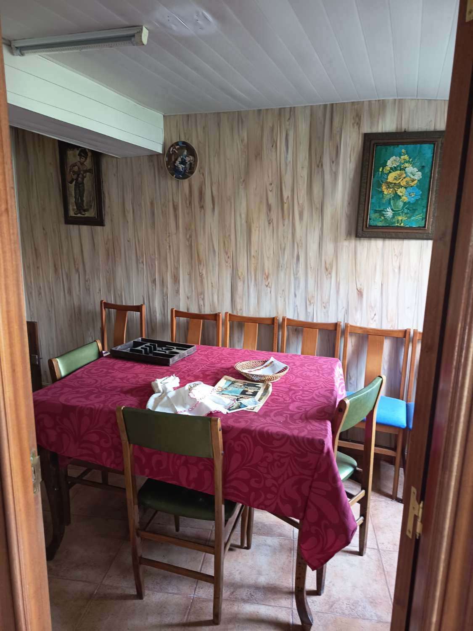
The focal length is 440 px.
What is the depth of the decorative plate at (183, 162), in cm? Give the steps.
Edge pixels: (181, 140), (181, 180)
Real size: about 26.0 cm
Apparent size = 180 - 140 = 40 px
Depth = focal length * real size / apparent size = 440 * 26.0 / 40 = 286.0 cm
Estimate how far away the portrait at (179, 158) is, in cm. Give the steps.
Edge pixels: (180, 140), (180, 180)
Real size: about 26.2 cm
Apparent size = 180 - 140 = 40 px
Depth = focal length * real size / apparent size = 440 * 26.2 / 40 = 288.2 cm
